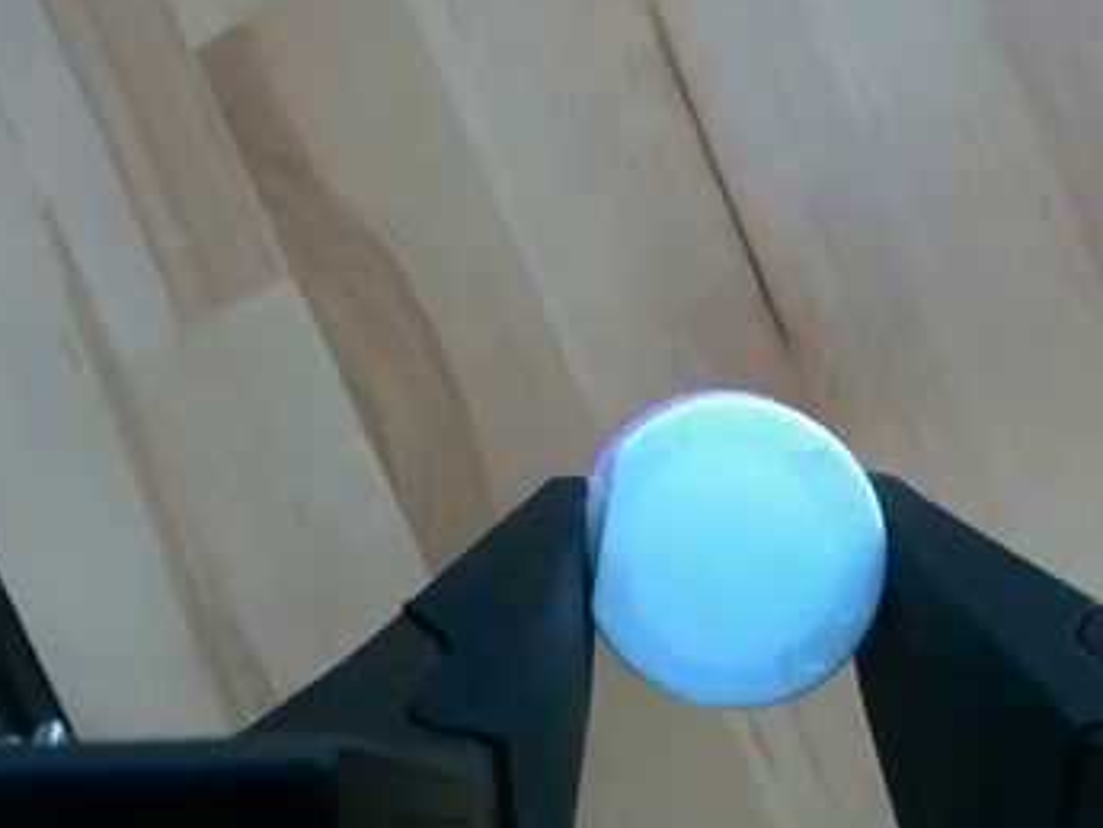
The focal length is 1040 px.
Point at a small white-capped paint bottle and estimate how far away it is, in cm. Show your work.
Pixel: (740, 548)
Edges: (736, 391), (736, 708)
Size in the image = 708 − 391 = 317 px
True size ≈ 2.7 cm
Depth = focal length × true size ÷ size in the image = 1040 × 2.7 ÷ 317 = 8.9 cm
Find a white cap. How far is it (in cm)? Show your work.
Pixel: (621, 589)
Edges: (738, 391), (738, 704)
Size in the image = 704 − 391 = 313 px
True size ≈ 2.7 cm
Depth = focal length × true size ÷ size in the image = 1040 × 2.7 ÷ 313 = 9.0 cm
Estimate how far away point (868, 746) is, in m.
0.190
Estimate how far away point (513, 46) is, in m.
0.185
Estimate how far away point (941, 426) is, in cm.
17.9
